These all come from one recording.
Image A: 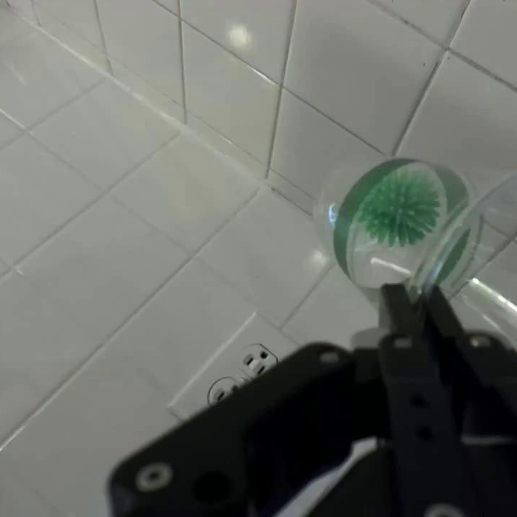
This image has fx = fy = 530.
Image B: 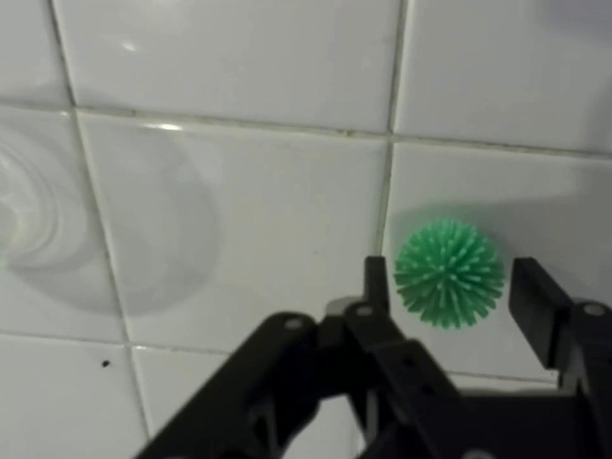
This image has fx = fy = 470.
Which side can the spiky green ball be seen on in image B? right
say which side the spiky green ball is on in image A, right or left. right
